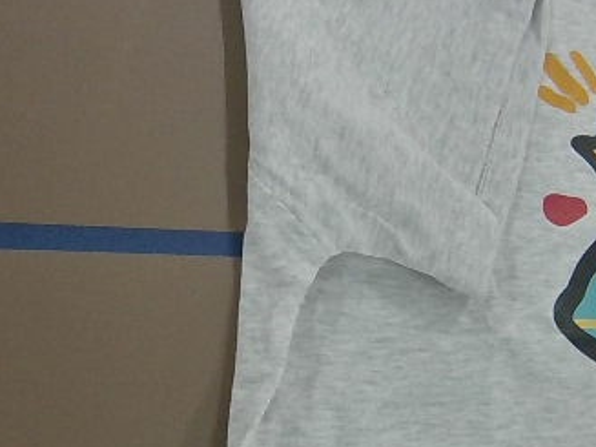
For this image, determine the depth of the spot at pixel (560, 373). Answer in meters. 0.36 m
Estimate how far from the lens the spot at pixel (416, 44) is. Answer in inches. 15 in
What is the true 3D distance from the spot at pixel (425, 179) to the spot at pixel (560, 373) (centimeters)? 10 cm
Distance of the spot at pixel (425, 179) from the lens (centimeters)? 36 cm
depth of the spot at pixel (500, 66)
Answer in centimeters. 40 cm
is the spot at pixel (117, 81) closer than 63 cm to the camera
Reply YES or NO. YES
